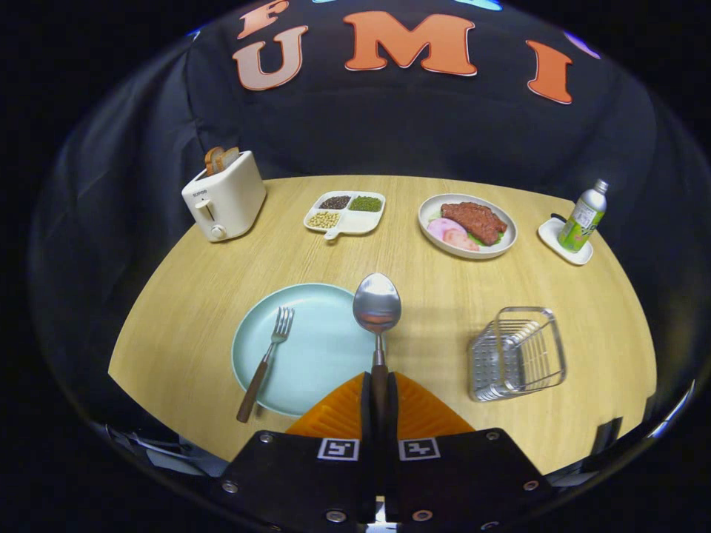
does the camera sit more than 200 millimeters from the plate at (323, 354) yes
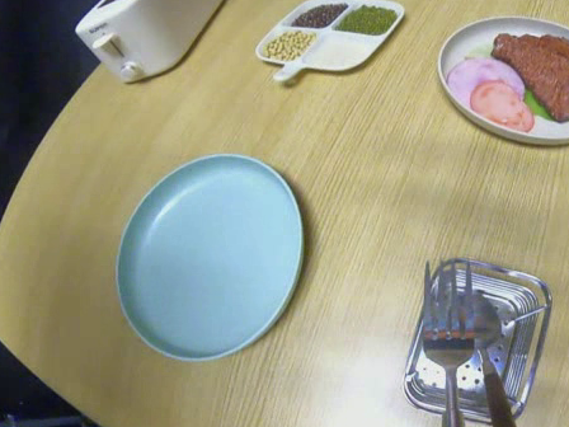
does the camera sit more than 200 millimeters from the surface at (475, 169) yes
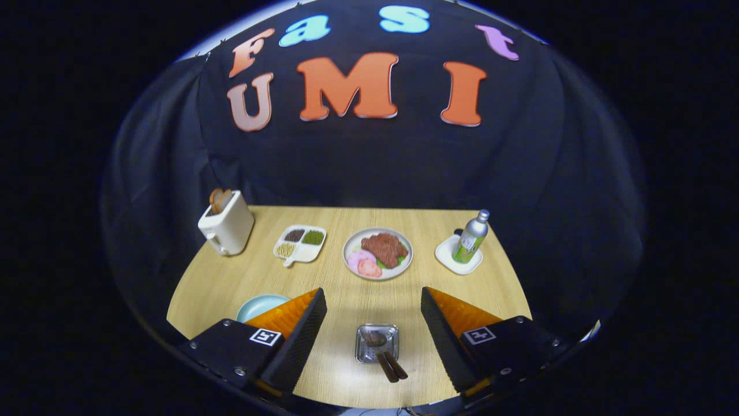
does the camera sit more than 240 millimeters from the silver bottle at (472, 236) yes
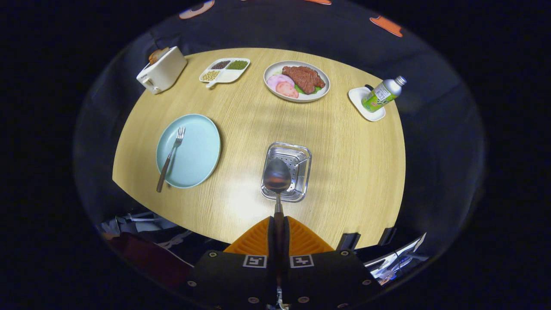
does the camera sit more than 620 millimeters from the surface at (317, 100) no
